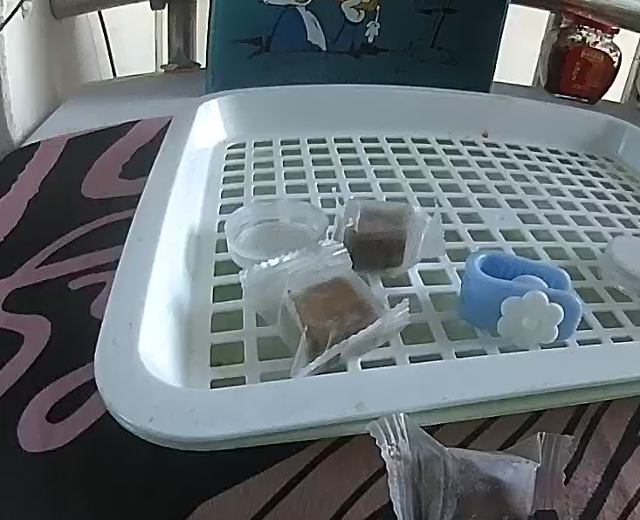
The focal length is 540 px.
The camera is separated from the spot at pixel (19,256) by 0.243 meters.
How much farther the spot at pixel (260,181) is than the spot at pixel (244,428) from the camera: 0.158 meters.
The camera depth at the spot at pixel (570,409) is 0.163 meters.
The direct distance between the spot at pixel (260,181) and the spot at pixel (570,409) works out to 0.184 meters.
